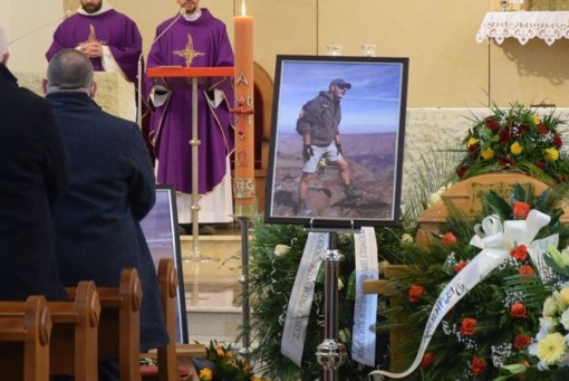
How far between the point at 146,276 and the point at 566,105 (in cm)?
958

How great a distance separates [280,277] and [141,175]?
3.49ft

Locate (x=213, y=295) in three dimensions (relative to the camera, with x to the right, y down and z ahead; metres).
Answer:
(-0.40, 0.59, 9.97)

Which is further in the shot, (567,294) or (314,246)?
(314,246)

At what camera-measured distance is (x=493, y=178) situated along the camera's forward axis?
6084mm

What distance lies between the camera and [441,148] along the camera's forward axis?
357 inches

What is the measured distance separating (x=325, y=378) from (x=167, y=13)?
10459mm

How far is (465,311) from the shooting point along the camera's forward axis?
407cm

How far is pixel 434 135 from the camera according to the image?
29.9 feet

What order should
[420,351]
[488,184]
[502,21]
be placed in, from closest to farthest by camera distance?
[420,351], [488,184], [502,21]

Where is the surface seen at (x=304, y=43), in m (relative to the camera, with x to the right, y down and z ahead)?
(0.17, -1.31, 15.90)

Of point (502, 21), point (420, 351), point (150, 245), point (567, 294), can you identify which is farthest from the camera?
point (502, 21)

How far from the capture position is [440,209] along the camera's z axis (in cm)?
592

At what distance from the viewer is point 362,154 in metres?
5.94

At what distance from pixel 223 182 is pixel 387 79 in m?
8.05

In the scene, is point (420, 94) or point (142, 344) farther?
point (420, 94)

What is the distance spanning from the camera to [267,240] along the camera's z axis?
24.4ft

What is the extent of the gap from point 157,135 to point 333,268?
8.26 meters

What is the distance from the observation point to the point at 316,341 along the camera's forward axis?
7060mm

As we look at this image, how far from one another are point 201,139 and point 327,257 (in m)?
8.15

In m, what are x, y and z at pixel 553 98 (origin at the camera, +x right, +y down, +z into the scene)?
(2.38, -0.81, 15.78)

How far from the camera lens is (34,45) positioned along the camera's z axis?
16.0m

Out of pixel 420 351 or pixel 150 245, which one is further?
pixel 150 245
